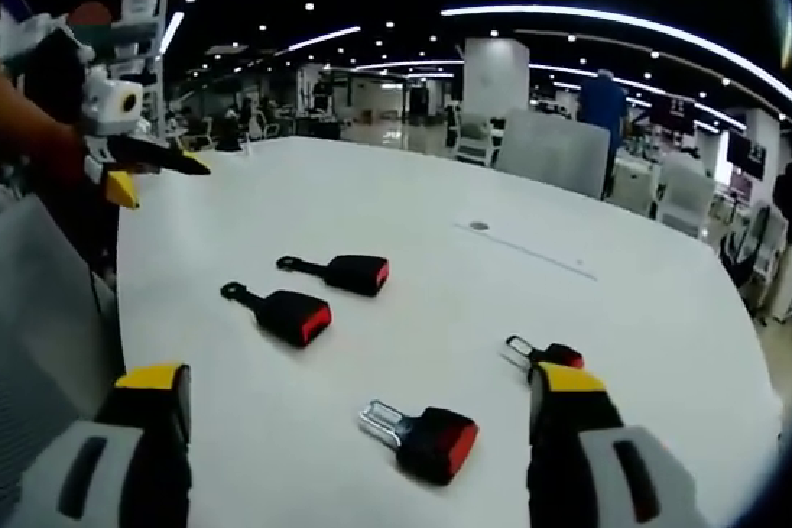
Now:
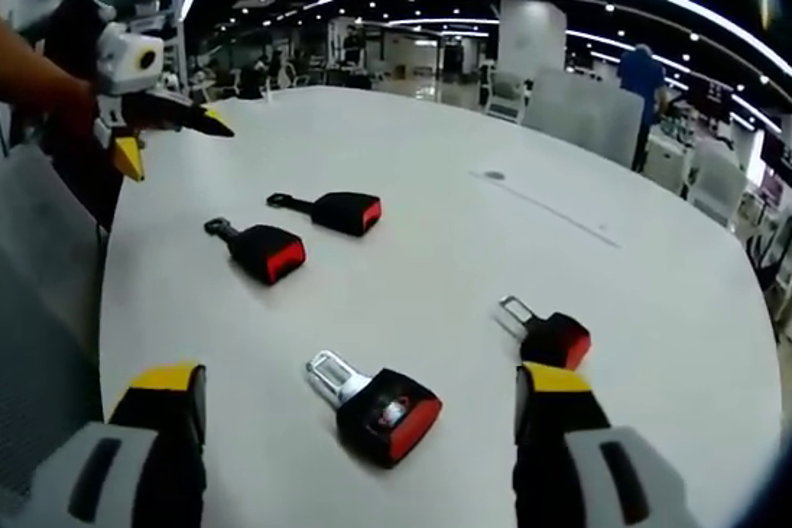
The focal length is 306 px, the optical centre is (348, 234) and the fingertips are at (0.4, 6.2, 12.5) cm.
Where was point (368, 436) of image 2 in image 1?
[427, 460]
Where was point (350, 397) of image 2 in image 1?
[405, 434]
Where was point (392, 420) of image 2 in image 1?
[446, 444]
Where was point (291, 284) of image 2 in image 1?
[321, 345]
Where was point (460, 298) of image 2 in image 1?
[470, 342]
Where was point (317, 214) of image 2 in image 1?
[330, 277]
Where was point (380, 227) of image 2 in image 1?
[389, 285]
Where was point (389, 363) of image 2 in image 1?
[430, 403]
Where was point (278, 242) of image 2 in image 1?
[307, 308]
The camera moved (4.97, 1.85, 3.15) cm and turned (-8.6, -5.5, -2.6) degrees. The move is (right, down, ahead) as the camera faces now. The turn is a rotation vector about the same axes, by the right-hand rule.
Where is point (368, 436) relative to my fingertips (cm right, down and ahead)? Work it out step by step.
Same point in image 1: (427, 460)
Lens distortion: too large to triangulate
Estimated depth ≈ 13.3 cm
Right of the camera ≈ 1.1 cm
Down from the camera ≈ 10.4 cm
From the fingertips = (right, down, depth) - fingertips = (1.1, 10.4, 13.3) - (0.4, 6.2, 12.5) = (0.7, 4.2, 0.8) cm
Between the fingers? no
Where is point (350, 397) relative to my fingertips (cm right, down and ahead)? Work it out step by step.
Same point in image 1: (405, 434)
Lens distortion: too large to triangulate
Estimated depth ≈ 16.3 cm
Right of the camera ≈ 0.1 cm
Down from the camera ≈ 9.6 cm
From the fingertips = (right, down, depth) - fingertips = (0.1, 9.6, 16.3) - (0.4, 6.2, 12.5) = (-0.3, 3.4, 3.8) cm
Between the fingers? no
